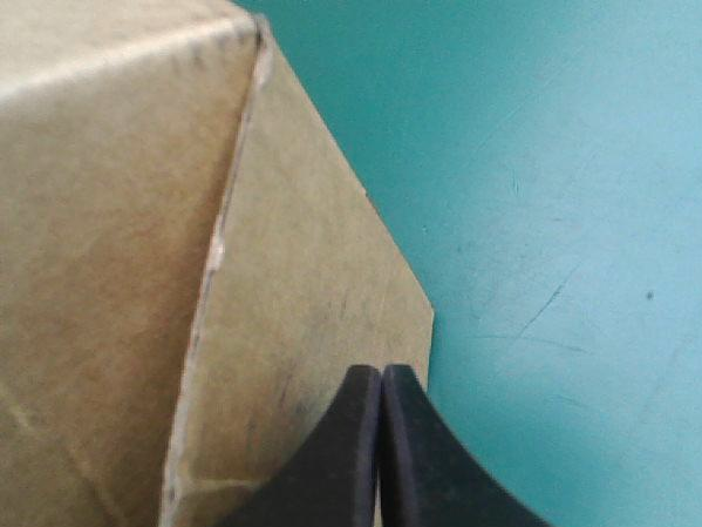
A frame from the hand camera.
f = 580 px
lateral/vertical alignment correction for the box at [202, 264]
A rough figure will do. left: 30 millimetres; up: 38 millimetres
